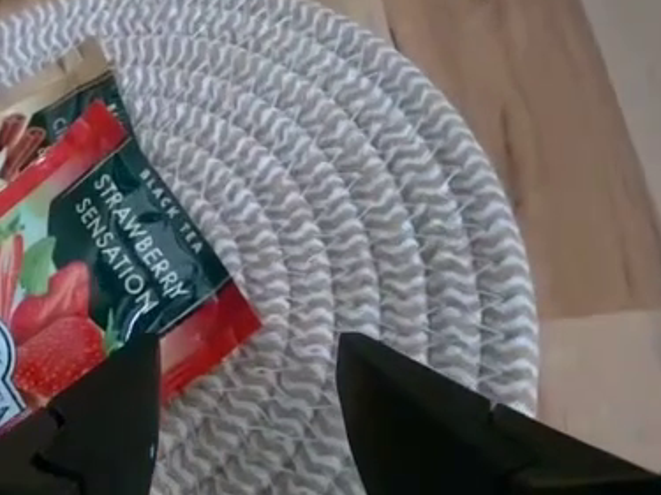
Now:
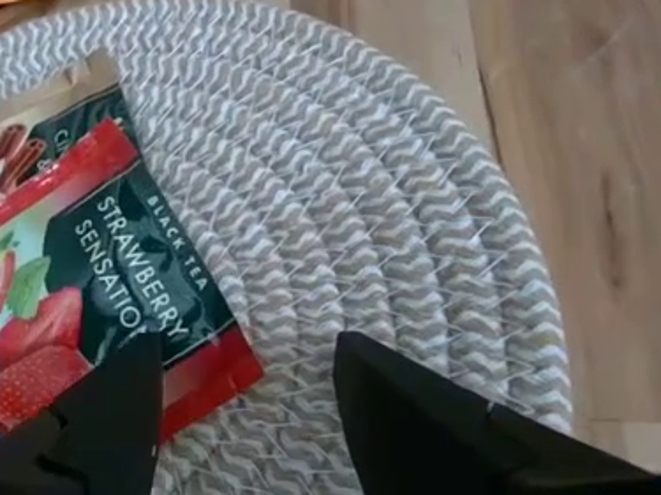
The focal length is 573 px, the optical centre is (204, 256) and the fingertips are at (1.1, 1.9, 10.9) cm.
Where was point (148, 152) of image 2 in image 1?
[138, 130]
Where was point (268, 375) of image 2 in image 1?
[265, 325]
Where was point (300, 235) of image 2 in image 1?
[285, 196]
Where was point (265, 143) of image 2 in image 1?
[246, 113]
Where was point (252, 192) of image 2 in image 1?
[238, 160]
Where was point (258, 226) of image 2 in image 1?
[245, 191]
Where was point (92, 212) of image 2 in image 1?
[90, 190]
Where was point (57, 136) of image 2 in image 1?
[55, 124]
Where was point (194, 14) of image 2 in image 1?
out of view
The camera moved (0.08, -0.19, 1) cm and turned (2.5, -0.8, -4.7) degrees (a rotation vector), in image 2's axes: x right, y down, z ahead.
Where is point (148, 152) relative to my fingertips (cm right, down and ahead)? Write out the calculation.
Match in image 1: (138, 130)
Lens distortion: small
Corrected for the turn = (138, 130) rotated by (-2.5, 0.8, 4.7) degrees = (156, 152)
Disparity in x = 156 - 148 = 8 px, too small to triangulate
Estimated depth: about 13.7 cm
Right of the camera = (x - centre x) * depth / focal length = (148 - 204) * 13.7 / 573 = -1.3 cm
Down from the camera = (y - centre y) * depth / focal length = (152 - 256) * 13.7 / 573 = -2.5 cm
From the fingertips = (right, down, depth) - fingertips = (-1.3, -2.5, 13.7) - (1.1, 1.9, 10.9) = (-2.4, -4.4, 2.8) cm
Between the fingers? no
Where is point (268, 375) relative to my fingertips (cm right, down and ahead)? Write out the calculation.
Match in image 1: (265, 325)
Lens distortion: small
Corrected for the turn = (265, 325) rotated by (-2.5, 0.8, 4.7) degrees = (267, 356)
Disparity in y = 356 - 375 = -19 px
Pixels from centre = 356 - 256 = 100 px
Depth = (focal length * move down - pixels from centre * move ahead) / disparity = (573 * (-0.19) - 100 * 1) / (-19) = (-108.87 - 100) / (-19) = -208.87 / (-19) = 11.0 cm
Right of the camera = (x - centre x) * depth / focal length = (268 - 204) * 11.0 / 573 = 1.2 cm
Down from the camera = (y - centre y) * depth / focal length = (375 - 256) * 11.0 / 573 = 2.3 cm
From the fingertips = (right, down, depth) - fingertips = (1.2, 2.3, 11.0) - (1.1, 1.9, 10.9) = (0.1, 0.4, 0.1) cm
Between the fingers? yes
